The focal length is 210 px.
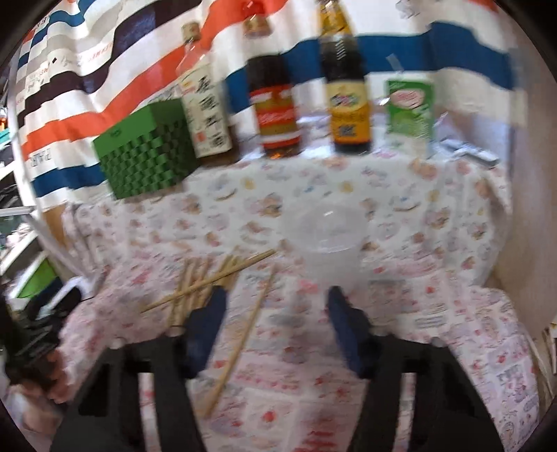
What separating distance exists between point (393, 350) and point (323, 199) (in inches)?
9.38

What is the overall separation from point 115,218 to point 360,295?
1.673ft

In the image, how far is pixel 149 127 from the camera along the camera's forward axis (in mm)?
229

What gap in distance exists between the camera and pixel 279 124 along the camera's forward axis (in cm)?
25.7

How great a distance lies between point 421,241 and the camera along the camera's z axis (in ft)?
0.93

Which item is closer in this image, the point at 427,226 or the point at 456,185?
the point at 456,185

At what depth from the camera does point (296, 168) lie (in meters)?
0.26

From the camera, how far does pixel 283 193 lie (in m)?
0.29

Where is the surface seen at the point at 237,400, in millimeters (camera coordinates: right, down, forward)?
(-39, 163, 160)

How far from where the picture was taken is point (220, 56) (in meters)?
0.23

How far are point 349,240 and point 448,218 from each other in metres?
0.21

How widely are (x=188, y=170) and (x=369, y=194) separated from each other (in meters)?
0.27

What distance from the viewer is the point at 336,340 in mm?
205

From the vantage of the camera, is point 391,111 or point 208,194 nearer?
point 391,111

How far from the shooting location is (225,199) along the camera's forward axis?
0.31 meters

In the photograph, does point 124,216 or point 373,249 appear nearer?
point 373,249

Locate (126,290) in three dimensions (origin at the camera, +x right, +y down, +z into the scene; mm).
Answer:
(-284, 105, 318)

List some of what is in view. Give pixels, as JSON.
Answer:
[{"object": "wall", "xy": [521, 208]}]
